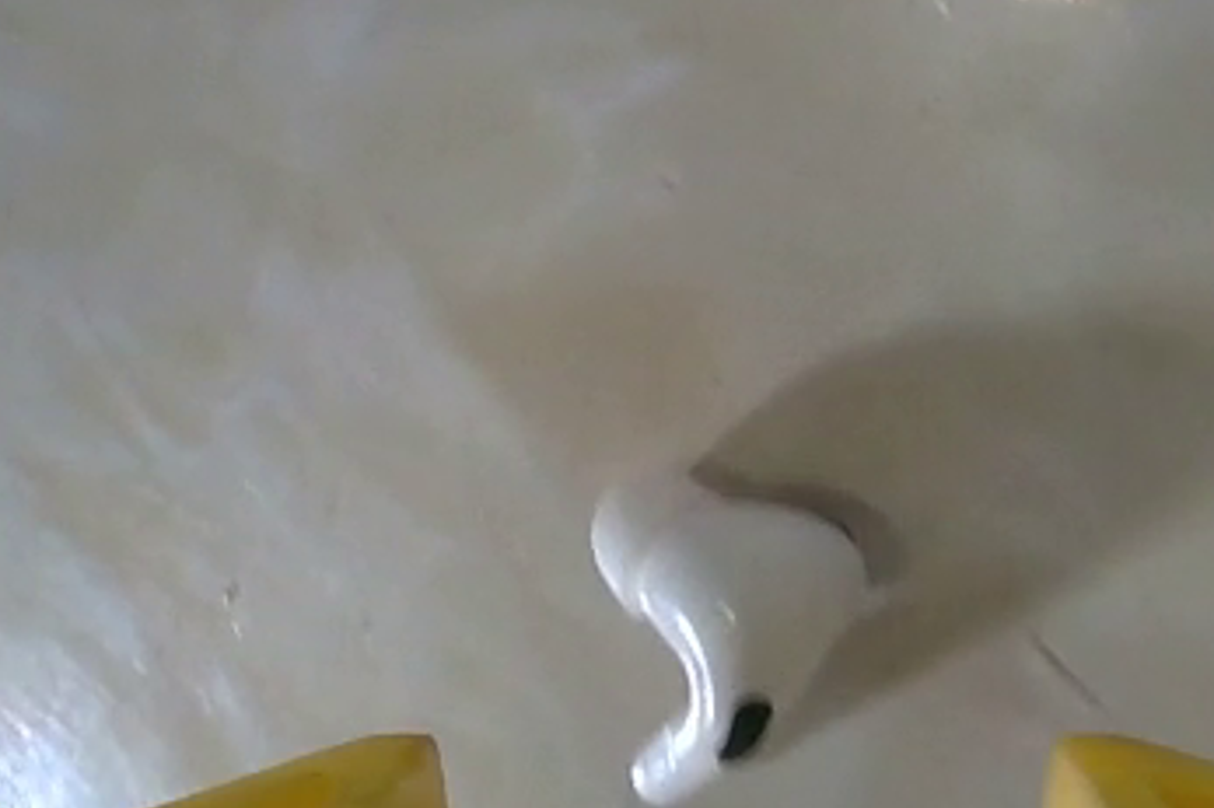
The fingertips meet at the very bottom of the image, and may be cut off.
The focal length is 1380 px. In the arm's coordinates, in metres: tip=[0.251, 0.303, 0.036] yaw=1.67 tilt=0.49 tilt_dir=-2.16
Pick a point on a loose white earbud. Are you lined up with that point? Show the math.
Loose white earbud: pixel (729, 620)
Going straight down, the gripper lands at: (818, 710)
Gap right in the picture ≈ -0.006 m
Gap up in the picture ≈ 0.008 m
Picture right, in the arm's axes = (cos(yaw), sin(yaw)) = (cos(1.67), sin(1.67)) = (-0.099, 0.995)
Picture up, in the arm's axes = (-sin(yaw), cos(yaw)) = (-0.995, -0.099)
Move = gap right × picture right + gap up × picture up = -0.006 × (-0.099, 0.995) + 0.008 × (-0.995, -0.099) = (-0.007, -0.007) m
Target = tip + move = (0.251, 0.303) + (-0.007, -0.007) = (0.244, 0.296) m
Length of the move = √((-0.007)² + (-0.007)²) = 0.010 m
Lined up (within 0.02 m)? 0.010 < 0.02, so yes
